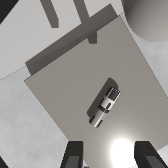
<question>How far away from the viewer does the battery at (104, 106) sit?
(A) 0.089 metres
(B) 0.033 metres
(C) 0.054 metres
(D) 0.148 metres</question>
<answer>(D)</answer>
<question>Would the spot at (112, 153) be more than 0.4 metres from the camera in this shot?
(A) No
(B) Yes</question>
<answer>(A)</answer>
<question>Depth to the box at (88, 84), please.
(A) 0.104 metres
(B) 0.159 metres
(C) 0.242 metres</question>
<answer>(B)</answer>
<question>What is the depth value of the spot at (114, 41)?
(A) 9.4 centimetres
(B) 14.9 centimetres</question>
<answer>(B)</answer>
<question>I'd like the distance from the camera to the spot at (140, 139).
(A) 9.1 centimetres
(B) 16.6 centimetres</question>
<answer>(B)</answer>
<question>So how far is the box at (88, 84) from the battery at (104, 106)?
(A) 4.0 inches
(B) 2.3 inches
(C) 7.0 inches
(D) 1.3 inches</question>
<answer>(D)</answer>
